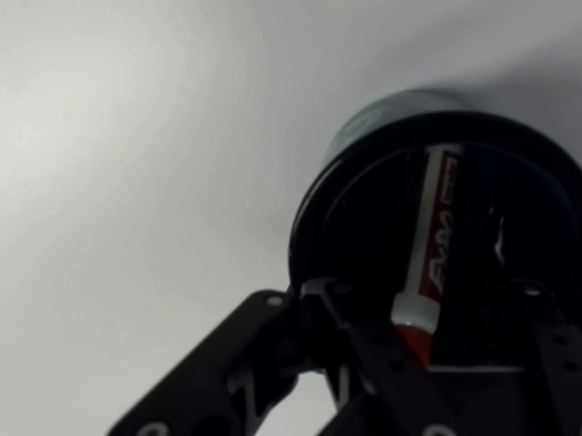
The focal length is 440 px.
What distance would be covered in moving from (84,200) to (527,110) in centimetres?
23.6

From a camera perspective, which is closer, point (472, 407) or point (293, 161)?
point (472, 407)

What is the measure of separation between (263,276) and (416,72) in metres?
0.138

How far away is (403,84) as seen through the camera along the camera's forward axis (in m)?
0.209

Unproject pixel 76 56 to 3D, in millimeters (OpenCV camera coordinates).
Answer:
(-103, -78, 224)

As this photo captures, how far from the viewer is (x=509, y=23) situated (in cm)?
19.2

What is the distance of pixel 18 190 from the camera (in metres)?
0.257

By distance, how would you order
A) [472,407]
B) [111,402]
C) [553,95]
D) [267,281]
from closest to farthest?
[472,407] → [553,95] → [267,281] → [111,402]

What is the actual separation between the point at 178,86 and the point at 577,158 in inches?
7.87

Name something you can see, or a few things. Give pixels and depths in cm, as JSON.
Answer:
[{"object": "marker", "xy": [433, 223], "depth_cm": 16.0}]

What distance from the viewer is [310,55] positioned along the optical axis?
20.9 centimetres

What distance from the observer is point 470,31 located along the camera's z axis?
0.643 ft

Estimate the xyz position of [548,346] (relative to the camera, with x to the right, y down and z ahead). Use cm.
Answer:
(5.5, 2.7, 9.0)

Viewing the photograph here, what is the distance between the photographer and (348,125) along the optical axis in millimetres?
204

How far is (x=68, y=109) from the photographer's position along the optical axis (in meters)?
0.235

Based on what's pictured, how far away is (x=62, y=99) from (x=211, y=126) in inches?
2.98

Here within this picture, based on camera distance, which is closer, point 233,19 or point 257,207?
point 233,19

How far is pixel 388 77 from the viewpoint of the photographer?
20.8 centimetres
